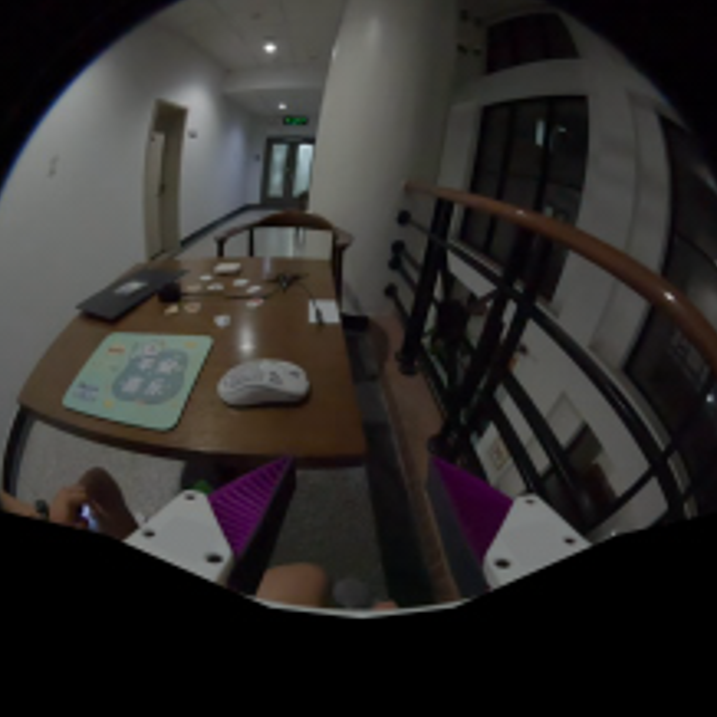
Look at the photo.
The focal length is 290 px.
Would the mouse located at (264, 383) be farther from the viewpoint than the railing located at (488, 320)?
no
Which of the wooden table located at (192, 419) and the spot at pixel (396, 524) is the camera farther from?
spot at pixel (396, 524)
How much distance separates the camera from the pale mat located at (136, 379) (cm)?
34.4
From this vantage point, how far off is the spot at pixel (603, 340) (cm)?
237.7
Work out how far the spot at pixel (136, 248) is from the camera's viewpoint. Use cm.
217.7
